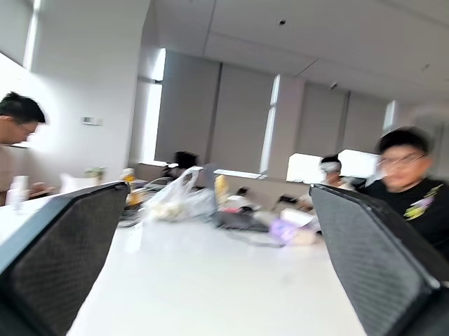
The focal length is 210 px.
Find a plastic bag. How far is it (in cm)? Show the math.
Position in the image: (175, 203)
Edge pixels: (150, 216), (205, 189)
Size in the image = √((205 − 150)² + (216 − 189)²) = 61 px
Actual size ≈ 23.9 cm
Depth = focal length × actual size / size in the image = 210 × 23.9 / 61 = 82.3 cm
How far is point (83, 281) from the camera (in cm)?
6.6
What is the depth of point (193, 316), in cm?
31.1
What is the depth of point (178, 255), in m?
0.522
